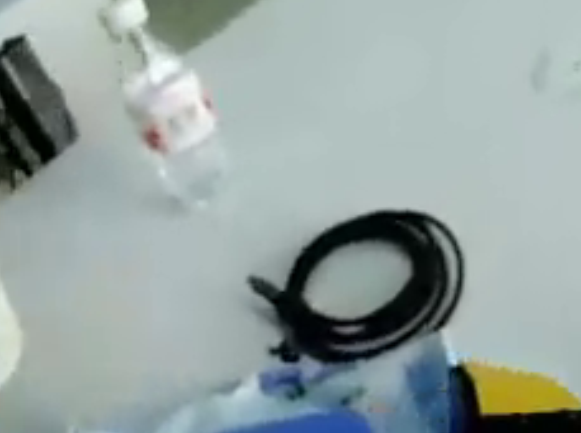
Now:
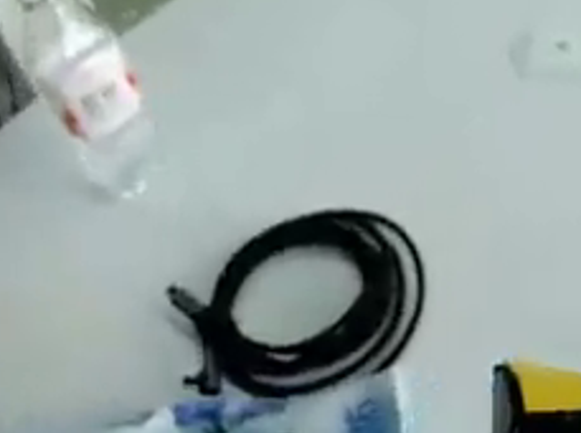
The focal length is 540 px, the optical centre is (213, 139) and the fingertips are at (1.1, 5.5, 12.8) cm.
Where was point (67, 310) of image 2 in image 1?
[152, 304]
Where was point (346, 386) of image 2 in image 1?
[404, 348]
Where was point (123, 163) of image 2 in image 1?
[198, 176]
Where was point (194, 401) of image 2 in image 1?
[276, 369]
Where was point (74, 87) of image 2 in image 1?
[161, 108]
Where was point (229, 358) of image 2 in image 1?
[304, 332]
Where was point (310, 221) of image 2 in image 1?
[367, 220]
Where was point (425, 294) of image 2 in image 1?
[464, 274]
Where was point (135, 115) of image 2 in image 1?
[210, 134]
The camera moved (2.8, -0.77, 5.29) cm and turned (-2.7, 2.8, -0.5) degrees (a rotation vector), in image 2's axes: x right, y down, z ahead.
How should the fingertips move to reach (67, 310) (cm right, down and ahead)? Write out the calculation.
In image 1: (152, 304)
Lens distortion: too large to triangulate
Depth ≈ 31.0 cm
Right of the camera ≈ -9.0 cm
Down from the camera ≈ 10.5 cm
From the fingertips = (right, down, depth) - fingertips = (-9.0, 10.5, 31.0) - (1.1, 5.5, 12.8) = (-10.1, 5.0, 18.2) cm
Between the fingers? no
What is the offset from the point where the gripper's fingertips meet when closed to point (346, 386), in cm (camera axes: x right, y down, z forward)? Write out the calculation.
In image 1: (404, 348)
Lens distortion: significant, but it mostly cancels in the depth
Corrected for the turn = (404, 348) rotated by (2.7, -2.8, 0.5) degrees = (370, 318)
Parallax in y = 318 - 386 = -68 px
Pixels from centre = 318 - 139 = 179 px
Depth = (focal length * move down - pixels from centre * move ahead) / parallax = (540 * (-0.77) - 179 * 5.29) / (-68) = (-415.8 - 946.91) / (-68) = -1362.71 / (-68) = 20.0 cm
Right of the camera ≈ 5.4 cm
Down from the camera ≈ 10.2 cm
From the fingertips = (right, down, depth) - fingertips = (5.4, 10.2, 20.0) - (1.1, 5.5, 12.8) = (4.3, 4.7, 7.2) cm
Between the fingers? no
